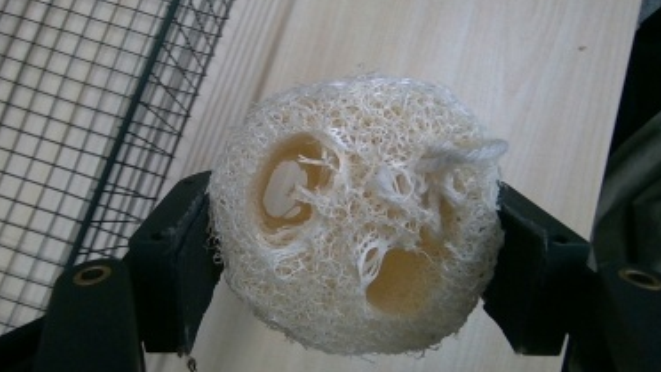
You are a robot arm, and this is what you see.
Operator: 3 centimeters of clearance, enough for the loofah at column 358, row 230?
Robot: no
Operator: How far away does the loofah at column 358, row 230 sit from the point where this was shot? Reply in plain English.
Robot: The loofah at column 358, row 230 is at a depth of 7.7 centimeters.
